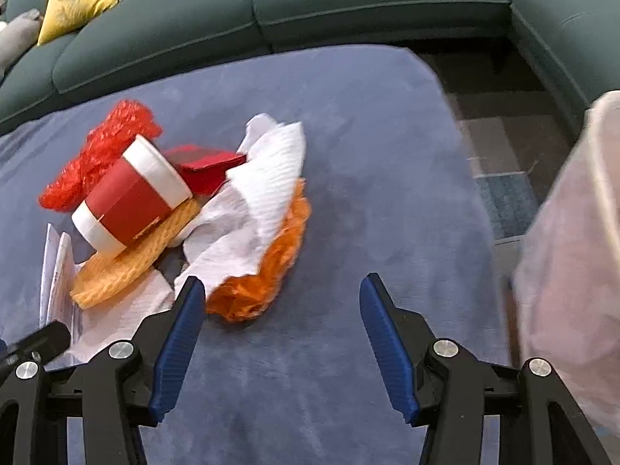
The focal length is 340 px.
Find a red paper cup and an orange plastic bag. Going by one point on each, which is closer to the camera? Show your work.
Red paper cup: at (142, 189), depth ≈ 23.5 cm
Orange plastic bag: at (242, 297), depth ≈ 20.5 cm
Depths: 20.5 < 23.5
Closer: orange plastic bag
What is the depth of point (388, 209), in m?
0.250
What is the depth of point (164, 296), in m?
0.240
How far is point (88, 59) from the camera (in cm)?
84.3
